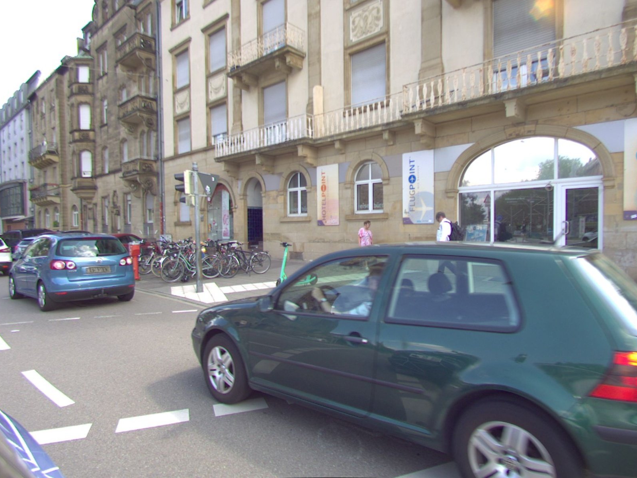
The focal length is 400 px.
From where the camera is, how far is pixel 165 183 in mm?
23895

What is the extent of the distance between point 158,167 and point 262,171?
10.2 meters

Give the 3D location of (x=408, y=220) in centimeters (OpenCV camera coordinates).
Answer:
(288, -59, 1254)

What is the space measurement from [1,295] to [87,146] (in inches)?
966

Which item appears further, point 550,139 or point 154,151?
point 154,151

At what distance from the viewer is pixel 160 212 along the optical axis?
24160 millimetres

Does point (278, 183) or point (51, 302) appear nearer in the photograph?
point (51, 302)

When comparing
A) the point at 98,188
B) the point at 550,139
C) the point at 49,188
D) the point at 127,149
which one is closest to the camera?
the point at 550,139

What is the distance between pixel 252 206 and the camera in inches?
749

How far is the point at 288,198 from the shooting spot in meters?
16.8

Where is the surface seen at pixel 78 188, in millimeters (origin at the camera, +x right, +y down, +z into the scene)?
(-18761, -3853, 31833)

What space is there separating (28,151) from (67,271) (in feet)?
165

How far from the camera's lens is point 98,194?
3169 cm

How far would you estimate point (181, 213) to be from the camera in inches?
907

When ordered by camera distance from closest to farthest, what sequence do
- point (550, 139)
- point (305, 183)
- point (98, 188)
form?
point (550, 139)
point (305, 183)
point (98, 188)

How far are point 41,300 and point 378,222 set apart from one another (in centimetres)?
937

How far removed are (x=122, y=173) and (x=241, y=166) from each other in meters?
11.4

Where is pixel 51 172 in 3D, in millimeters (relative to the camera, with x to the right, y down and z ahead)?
(-25441, -6181, 38932)

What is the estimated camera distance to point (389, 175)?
13.0 meters

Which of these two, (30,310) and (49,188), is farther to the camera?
(49,188)

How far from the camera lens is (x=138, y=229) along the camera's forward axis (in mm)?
26649

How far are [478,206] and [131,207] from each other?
2363 centimetres

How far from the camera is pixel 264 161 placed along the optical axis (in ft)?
54.7
